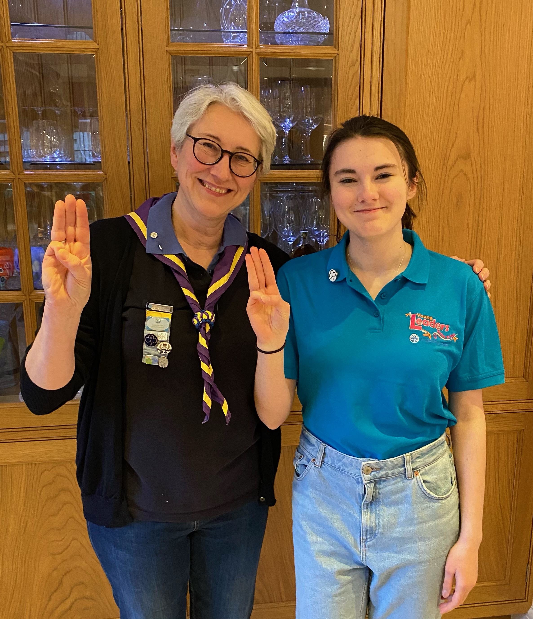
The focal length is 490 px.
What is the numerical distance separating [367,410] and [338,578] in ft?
1.22

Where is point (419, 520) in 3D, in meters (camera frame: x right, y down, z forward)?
(0.33, 0.46, 1.06)

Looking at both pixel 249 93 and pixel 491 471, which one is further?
pixel 491 471

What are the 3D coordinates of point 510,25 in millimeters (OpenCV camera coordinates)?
(756, -879, 1526)

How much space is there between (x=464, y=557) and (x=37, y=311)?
1366 millimetres

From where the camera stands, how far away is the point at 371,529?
1.06 meters

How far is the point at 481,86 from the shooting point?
1547mm

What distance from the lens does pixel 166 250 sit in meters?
1.15

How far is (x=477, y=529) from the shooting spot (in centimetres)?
111

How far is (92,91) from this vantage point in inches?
59.0

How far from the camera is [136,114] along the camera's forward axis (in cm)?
147

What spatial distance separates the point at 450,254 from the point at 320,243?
1.41 feet

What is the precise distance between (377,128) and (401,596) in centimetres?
103

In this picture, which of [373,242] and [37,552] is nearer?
[373,242]

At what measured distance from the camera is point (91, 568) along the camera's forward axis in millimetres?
1615

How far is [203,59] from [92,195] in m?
0.55

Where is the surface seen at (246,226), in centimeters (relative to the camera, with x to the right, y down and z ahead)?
(-7, -28, 167)

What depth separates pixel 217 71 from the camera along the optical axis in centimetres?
157

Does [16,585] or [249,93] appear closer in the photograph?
[249,93]

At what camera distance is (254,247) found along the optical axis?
3.52 ft

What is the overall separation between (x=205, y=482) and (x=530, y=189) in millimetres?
1371
